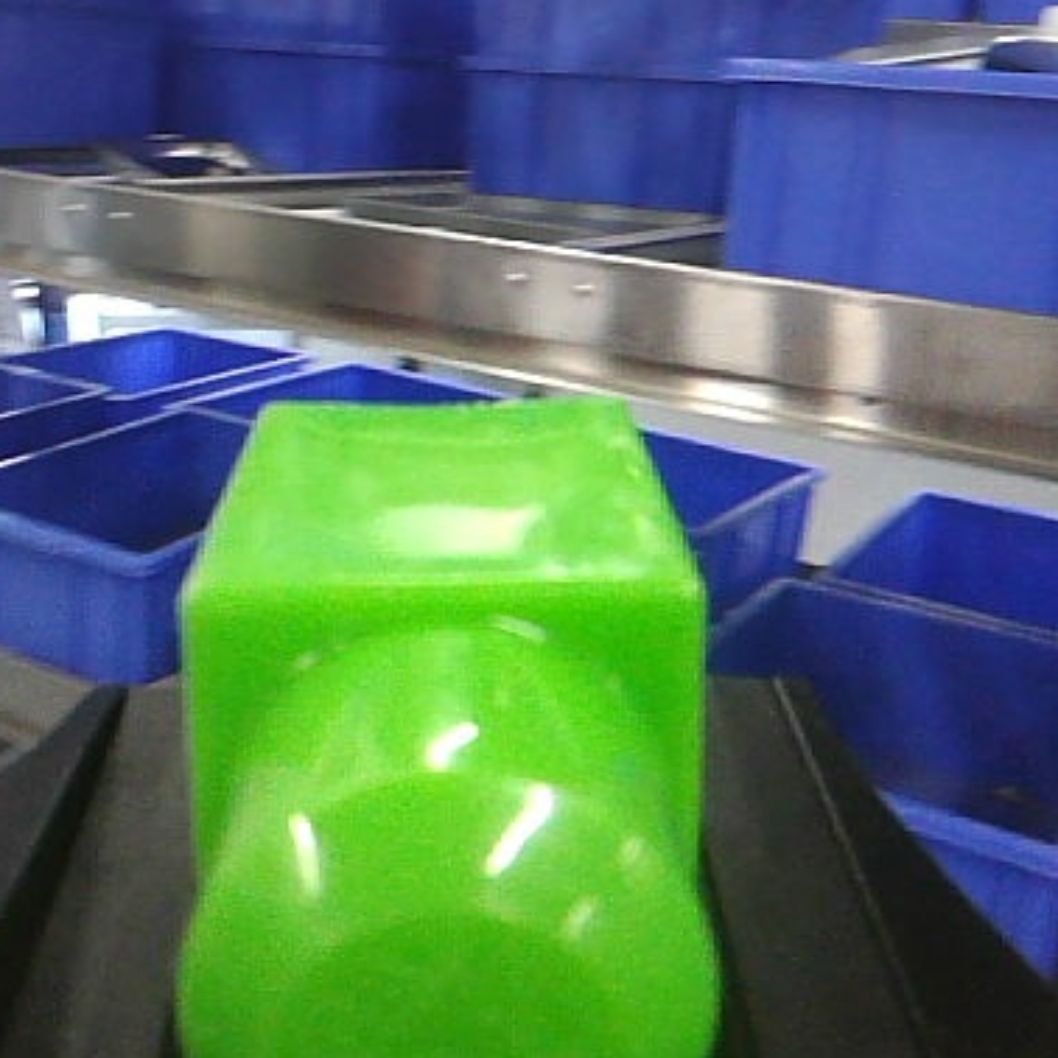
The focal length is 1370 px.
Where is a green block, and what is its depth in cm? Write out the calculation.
Location: (443, 608)
Edges: (188, 755), (703, 755)
Apparent size = 703 - 188 = 515 px
Actual size ≈ 3.4 cm
Depth = focal length · actual size / apparent size = 1370 · 3.4 / 515 = 9.0 cm
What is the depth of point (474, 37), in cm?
171.8
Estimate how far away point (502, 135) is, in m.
1.555
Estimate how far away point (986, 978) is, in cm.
8.1
